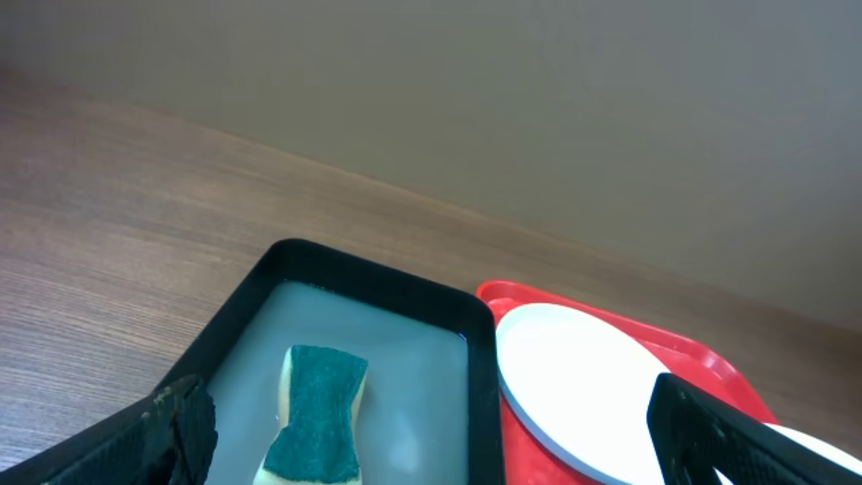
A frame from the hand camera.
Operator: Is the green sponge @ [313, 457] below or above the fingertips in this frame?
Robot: Below.
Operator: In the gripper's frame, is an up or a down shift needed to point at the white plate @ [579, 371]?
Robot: Down.
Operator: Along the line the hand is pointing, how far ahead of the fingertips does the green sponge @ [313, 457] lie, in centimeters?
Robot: Roughly 8 centimeters.
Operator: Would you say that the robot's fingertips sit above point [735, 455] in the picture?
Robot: Yes.
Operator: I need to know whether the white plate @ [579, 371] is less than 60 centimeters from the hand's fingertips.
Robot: Yes.
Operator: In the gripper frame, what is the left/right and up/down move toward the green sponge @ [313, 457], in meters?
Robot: 0.06 meters left, 0.12 meters down.
